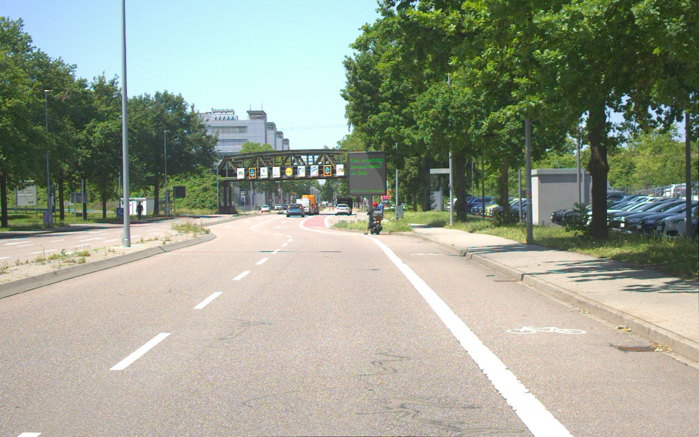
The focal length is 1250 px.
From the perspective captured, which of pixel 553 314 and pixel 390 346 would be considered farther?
pixel 553 314

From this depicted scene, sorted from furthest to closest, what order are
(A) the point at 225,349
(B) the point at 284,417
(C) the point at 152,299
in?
(C) the point at 152,299 > (A) the point at 225,349 > (B) the point at 284,417

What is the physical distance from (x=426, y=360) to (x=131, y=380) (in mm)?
2964

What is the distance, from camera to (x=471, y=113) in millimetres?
52818

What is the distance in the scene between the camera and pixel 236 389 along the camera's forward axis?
33.1 ft

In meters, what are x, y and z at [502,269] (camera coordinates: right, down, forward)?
(3.40, 1.21, 27.22)

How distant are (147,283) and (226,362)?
34.1 ft

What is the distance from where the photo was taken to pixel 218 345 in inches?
518

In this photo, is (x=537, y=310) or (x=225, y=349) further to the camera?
(x=537, y=310)

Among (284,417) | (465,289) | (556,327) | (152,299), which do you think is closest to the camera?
(284,417)

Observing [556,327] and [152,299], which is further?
[152,299]

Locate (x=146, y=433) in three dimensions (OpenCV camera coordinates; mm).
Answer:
(-1314, 1422, 8153)

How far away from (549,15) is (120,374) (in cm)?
1256

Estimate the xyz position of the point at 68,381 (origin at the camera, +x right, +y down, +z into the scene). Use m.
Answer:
(-2.34, 1.40, 10.47)

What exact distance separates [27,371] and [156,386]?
144 cm

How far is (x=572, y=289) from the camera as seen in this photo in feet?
64.1

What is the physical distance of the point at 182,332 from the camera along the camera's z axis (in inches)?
557

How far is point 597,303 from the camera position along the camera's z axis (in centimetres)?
1730

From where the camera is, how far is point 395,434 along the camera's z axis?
27.3ft

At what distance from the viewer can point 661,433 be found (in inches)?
329

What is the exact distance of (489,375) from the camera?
36.3ft

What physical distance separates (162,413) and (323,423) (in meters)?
1.14

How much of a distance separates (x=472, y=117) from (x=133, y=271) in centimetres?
2888
